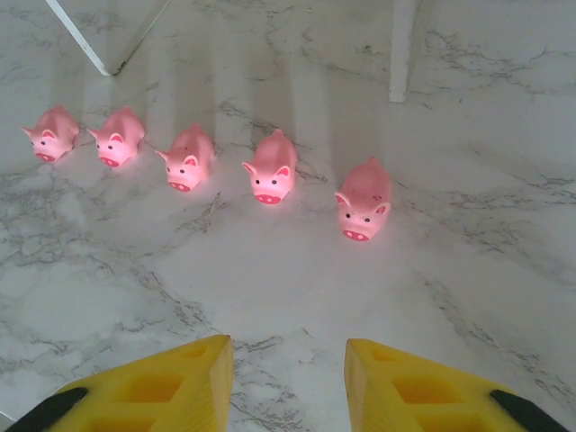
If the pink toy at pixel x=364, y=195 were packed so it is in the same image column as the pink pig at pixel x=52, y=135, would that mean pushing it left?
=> yes
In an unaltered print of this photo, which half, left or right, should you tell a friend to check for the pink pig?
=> left
